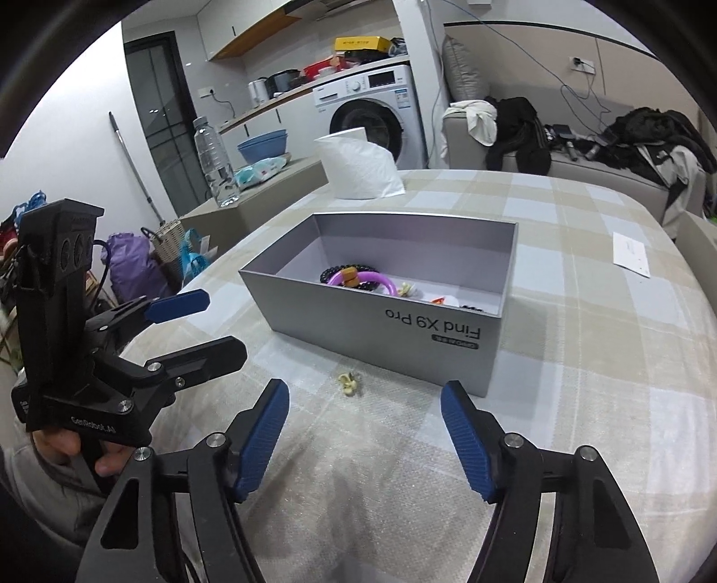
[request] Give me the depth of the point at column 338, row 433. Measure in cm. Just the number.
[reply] 15
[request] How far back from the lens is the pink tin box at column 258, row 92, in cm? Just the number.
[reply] no pink tin box in view
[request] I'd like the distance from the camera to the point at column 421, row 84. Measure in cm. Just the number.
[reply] 102
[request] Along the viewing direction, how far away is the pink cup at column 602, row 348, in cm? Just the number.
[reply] not in this picture
